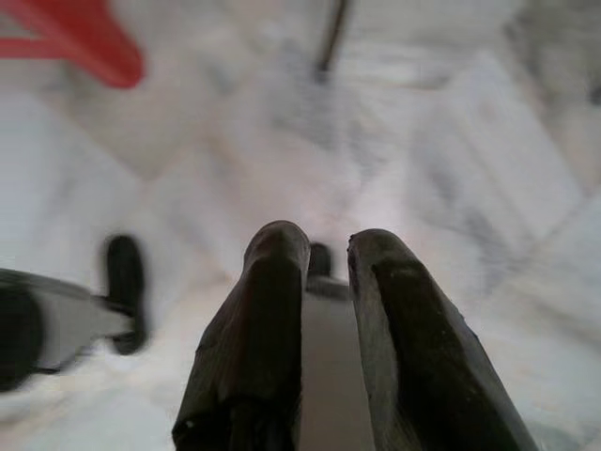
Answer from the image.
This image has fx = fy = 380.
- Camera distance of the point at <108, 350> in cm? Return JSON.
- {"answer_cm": 62.7}
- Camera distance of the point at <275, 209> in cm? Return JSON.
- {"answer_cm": 62.8}
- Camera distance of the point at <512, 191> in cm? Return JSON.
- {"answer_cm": 63.8}
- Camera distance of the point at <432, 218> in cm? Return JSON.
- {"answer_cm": 63.5}
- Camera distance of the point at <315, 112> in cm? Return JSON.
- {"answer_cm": 62.2}
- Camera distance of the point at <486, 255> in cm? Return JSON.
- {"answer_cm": 63.8}
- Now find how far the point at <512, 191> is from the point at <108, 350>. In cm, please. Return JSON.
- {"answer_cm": 72.8}
